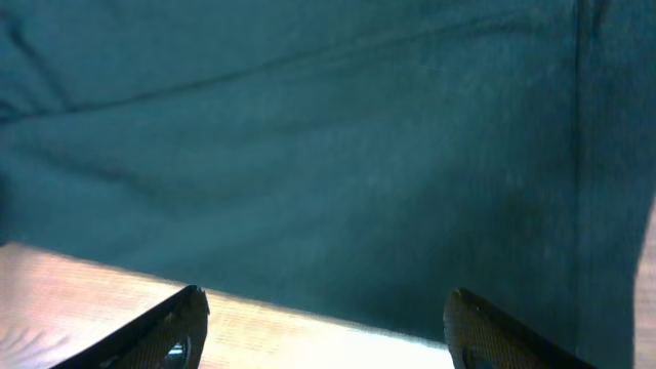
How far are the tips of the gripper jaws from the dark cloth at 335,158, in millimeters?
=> 104 millimeters
